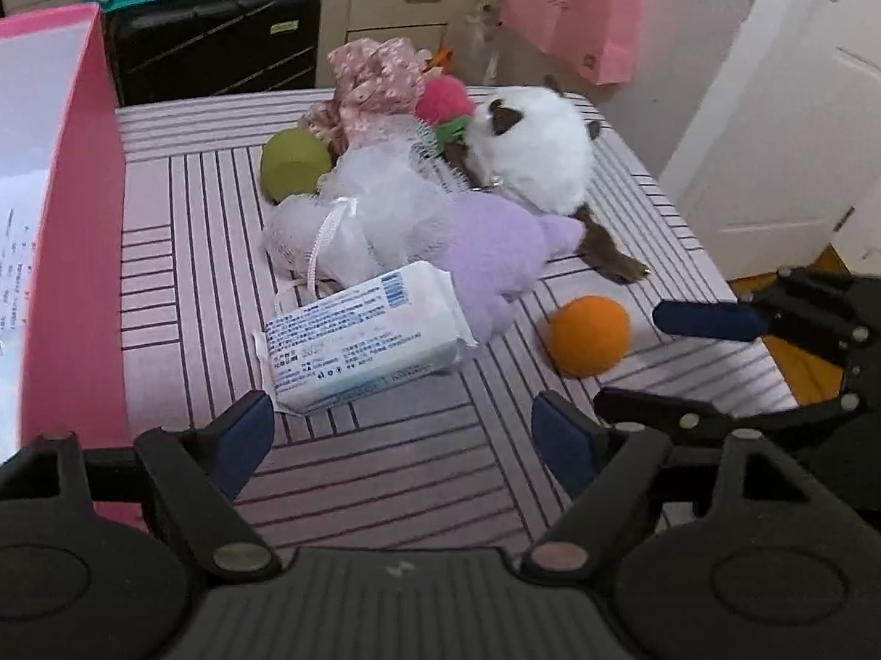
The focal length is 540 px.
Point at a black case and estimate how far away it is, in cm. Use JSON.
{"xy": [243, 38], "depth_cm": 76.2}
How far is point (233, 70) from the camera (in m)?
0.80
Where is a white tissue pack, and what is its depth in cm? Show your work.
Position in the image: (392, 328)
Opposite edges: (270, 376), (458, 304)
Size in the image = sqrt((458 - 270)**2 + (376 - 304)**2) = 201 px
Physical size ~ 8.2 cm
Distance from the camera = focal length * physical size / size in the image = 540 * 8.2 / 201 = 22.0 cm
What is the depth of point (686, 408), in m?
0.17
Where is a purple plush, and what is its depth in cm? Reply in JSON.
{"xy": [501, 247], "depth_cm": 25.2}
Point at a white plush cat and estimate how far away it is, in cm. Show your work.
Position in the image: (529, 142)
Opposite edges: (473, 116), (592, 172)
Size in the image = sqrt((592 - 473)**2 + (172 - 116)**2) = 132 px
Physical size ~ 7.6 cm
Distance from the camera = focal length * physical size / size in the image = 540 * 7.6 / 132 = 31.1 cm
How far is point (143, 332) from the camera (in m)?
0.23
